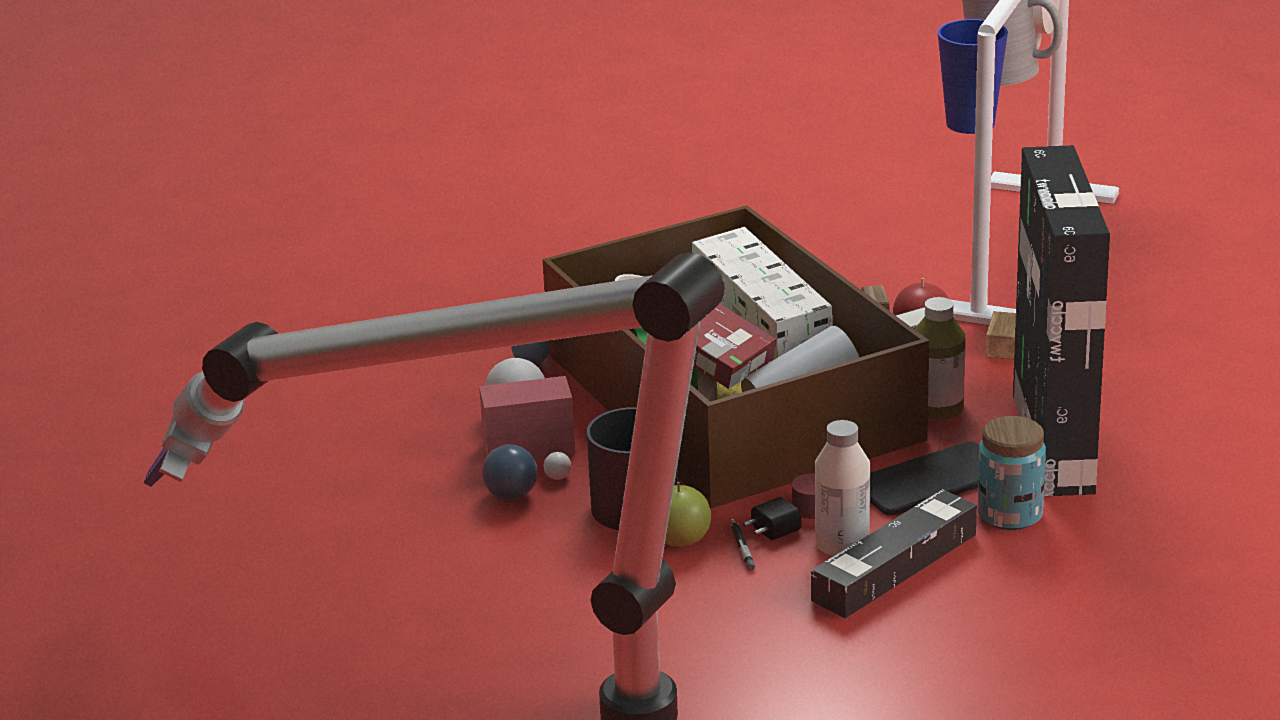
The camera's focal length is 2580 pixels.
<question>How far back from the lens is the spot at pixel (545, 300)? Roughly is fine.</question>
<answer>7 ft</answer>
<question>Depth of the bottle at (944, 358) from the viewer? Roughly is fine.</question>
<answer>9 ft</answer>
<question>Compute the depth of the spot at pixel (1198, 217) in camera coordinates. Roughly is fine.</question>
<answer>10 ft</answer>
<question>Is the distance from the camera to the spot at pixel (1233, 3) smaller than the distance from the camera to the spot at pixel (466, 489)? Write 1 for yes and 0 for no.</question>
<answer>0</answer>
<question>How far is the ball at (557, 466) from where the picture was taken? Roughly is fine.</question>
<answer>9 ft</answer>
